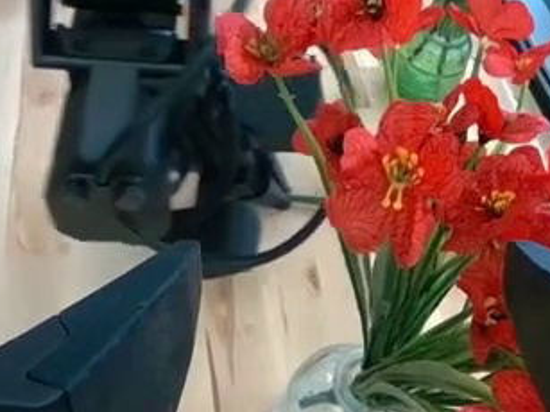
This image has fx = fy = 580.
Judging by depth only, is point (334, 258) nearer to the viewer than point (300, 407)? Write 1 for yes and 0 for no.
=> 0
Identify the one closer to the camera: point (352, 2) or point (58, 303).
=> point (352, 2)
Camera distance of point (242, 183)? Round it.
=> approximately 0.38 m
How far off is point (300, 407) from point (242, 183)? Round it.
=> approximately 0.14 m
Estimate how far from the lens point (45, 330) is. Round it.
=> approximately 0.07 m
